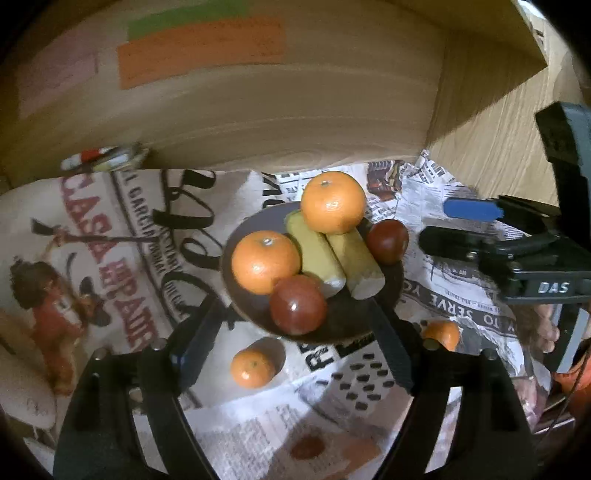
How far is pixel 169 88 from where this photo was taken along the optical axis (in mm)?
193

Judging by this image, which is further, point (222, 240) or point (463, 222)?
point (463, 222)

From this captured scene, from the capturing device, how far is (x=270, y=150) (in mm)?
307

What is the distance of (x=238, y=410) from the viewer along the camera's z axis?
0.139 meters

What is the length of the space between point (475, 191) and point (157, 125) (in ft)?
1.689

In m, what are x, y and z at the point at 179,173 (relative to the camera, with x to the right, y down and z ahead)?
(-0.112, -0.062, 0.193)

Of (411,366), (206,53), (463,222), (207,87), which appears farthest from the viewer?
(463,222)

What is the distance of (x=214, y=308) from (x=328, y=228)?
144 millimetres

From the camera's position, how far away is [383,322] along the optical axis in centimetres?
9.0

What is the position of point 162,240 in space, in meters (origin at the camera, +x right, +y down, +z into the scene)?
(-0.133, 0.003, 0.198)

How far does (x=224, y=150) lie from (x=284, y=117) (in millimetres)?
94

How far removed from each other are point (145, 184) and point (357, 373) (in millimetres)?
249

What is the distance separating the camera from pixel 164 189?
0.183 metres

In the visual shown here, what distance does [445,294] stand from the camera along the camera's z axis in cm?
22.4

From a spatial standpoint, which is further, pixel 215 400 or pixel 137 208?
pixel 137 208

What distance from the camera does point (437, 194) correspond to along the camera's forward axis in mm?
391

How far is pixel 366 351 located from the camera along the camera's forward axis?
18.1 cm

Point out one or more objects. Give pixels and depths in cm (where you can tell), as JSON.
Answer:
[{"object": "printed cloth", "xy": [110, 240], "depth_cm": 16.1}, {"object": "side wall", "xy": [491, 147]}, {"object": "small red fruit", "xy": [307, 446]}, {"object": "dark plate", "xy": [240, 295], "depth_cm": 19.9}, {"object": "newspaper", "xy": [215, 380], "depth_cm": 15.6}, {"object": "wooden back wall", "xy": [258, 122], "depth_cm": 27.1}]
